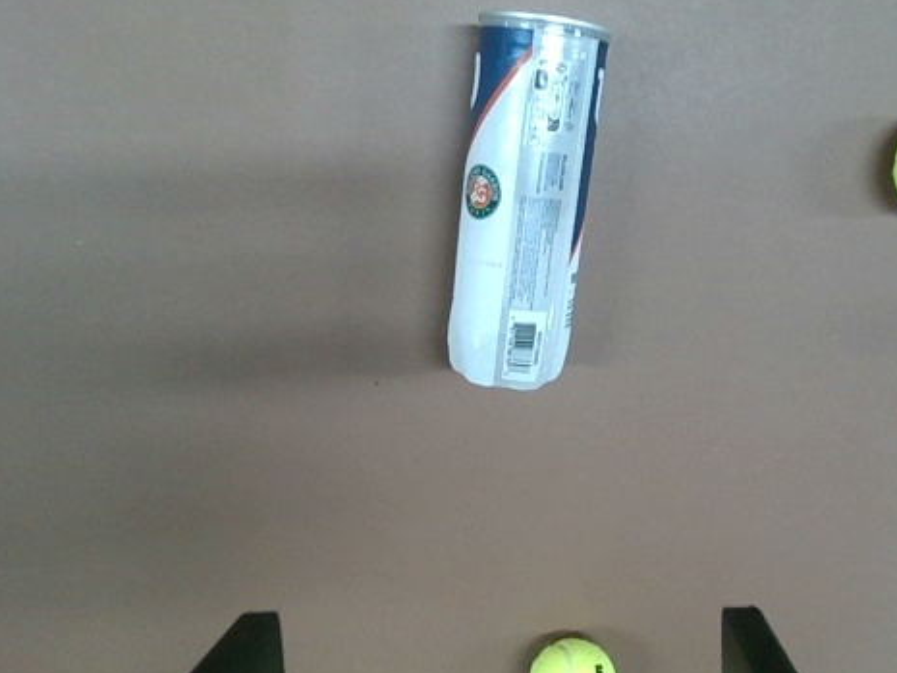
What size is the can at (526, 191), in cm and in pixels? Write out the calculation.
Actual size ≈ 21.0 cm
Endpoints: (506, 388), (545, 13)
Apparent size = √((545 − 506)² + (388 − 13)²) = 377 px
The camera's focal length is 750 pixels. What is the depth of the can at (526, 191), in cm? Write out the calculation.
Distance = focal length × actual size / apparent size = 750 × 21.0 / 377 = 41.8 cm
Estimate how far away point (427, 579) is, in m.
0.56
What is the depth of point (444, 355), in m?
0.51
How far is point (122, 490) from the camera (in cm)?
51.1
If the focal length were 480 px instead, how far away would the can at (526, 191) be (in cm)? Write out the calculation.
Distance = focal length × actual size / apparent size = 480 × 21.0 / 377 = 26.7 cm
